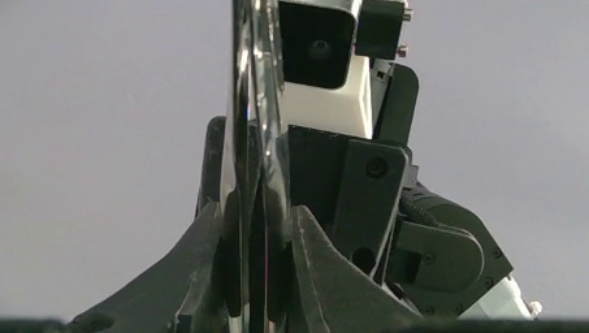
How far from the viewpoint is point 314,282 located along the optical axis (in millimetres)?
92

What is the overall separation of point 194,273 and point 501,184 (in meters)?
0.708

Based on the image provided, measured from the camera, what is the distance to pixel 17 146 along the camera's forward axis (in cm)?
73.3

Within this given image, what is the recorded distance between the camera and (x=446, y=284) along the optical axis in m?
0.295

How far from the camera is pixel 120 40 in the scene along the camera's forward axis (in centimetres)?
76.1

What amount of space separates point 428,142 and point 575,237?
22.3cm

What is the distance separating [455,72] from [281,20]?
600mm

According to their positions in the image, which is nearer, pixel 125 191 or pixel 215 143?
pixel 215 143

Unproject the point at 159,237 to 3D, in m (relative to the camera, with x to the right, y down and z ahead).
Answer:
(-0.179, 0.092, 0.730)

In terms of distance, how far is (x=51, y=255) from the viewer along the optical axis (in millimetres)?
717

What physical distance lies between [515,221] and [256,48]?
703mm

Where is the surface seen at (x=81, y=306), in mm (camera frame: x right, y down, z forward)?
(-276, 179, 712)

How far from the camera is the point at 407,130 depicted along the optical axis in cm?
31.0

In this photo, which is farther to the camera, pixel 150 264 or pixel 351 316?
pixel 150 264

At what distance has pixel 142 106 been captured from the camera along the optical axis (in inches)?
29.57

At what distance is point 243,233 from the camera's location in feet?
0.367

